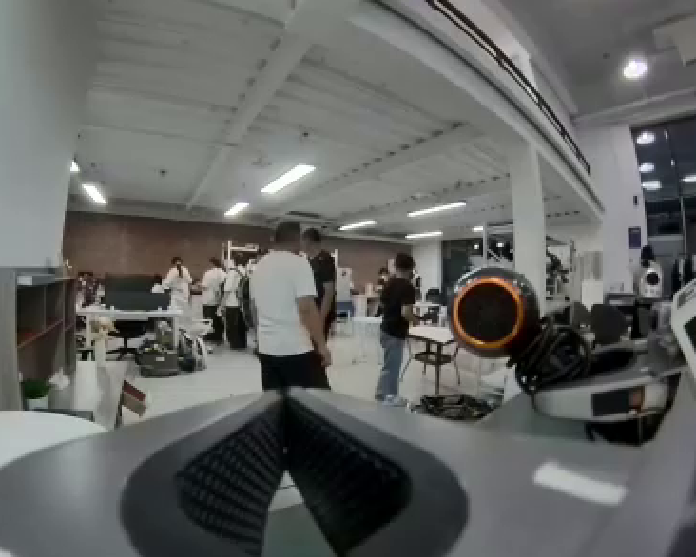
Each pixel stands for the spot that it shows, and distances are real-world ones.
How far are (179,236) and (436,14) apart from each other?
451.6cm

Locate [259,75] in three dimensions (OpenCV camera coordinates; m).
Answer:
(-0.596, -1.540, 1.773)

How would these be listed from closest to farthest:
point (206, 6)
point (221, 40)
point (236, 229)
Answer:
1. point (206, 6)
2. point (221, 40)
3. point (236, 229)

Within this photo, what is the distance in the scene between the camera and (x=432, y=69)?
1.516m

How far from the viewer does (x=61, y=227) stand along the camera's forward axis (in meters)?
1.145

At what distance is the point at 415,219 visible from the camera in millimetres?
5122

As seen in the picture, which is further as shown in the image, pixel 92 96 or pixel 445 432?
pixel 92 96

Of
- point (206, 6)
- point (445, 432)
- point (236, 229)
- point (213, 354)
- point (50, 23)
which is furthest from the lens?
point (236, 229)

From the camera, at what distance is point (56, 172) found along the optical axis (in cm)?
95.6

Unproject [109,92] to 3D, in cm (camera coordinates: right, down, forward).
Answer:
(-193.4, -159.3, 156.3)

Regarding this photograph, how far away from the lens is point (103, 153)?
253.3 cm

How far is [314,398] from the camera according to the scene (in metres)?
0.102

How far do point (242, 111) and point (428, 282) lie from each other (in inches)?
168.11

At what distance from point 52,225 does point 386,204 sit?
485.7 centimetres

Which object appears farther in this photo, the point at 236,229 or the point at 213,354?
the point at 236,229

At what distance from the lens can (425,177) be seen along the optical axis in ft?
13.657

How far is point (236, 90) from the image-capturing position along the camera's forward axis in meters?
1.953

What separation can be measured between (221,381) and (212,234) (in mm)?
2611

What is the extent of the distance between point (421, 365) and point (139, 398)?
3533mm

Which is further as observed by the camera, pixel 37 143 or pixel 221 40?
pixel 221 40

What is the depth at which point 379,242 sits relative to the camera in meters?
5.301

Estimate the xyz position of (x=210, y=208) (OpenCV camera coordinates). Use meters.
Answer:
(-2.429, -1.262, 4.592)

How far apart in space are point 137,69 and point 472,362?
5075 millimetres
